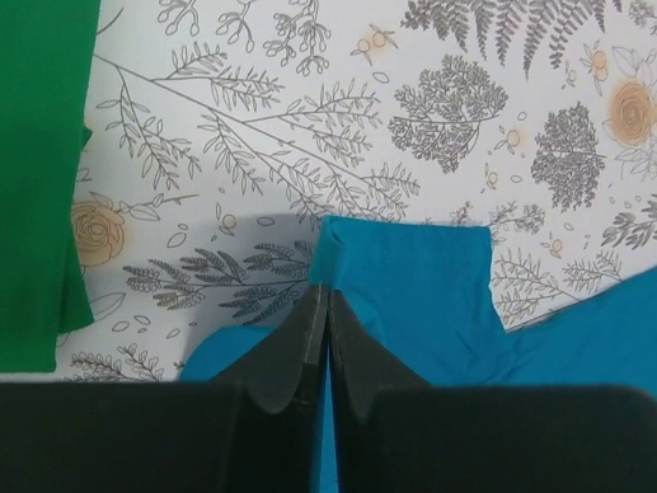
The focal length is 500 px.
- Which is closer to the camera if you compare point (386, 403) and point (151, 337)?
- Point (386, 403).
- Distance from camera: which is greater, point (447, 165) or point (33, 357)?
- Point (447, 165).
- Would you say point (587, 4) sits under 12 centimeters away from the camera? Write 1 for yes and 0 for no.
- 0
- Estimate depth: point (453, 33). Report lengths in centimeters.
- 25.2 centimeters.
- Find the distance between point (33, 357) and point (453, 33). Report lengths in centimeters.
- 23.9 centimeters.
